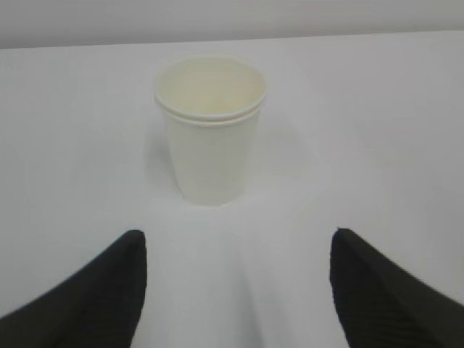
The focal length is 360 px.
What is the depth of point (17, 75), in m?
0.385
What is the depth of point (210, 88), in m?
0.261
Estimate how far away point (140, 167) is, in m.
0.292
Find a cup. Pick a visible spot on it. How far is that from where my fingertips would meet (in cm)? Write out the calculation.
Where the fingertips would meet: pixel (240, 267), depth ≈ 12.0 cm
Cup: pixel (210, 97), depth ≈ 26.4 cm
Forward = object depth - fingertip depth = 26.4 - 12.0 = 14.4 cm
Right of the fingertips ≈ -1.9 cm
Down from the fingertips ≈ -8.3 cm
Distance = √(forward² + right² + down²) = √(14.4² + (-1.9)² + (-8.3)²) = 16.7 cm
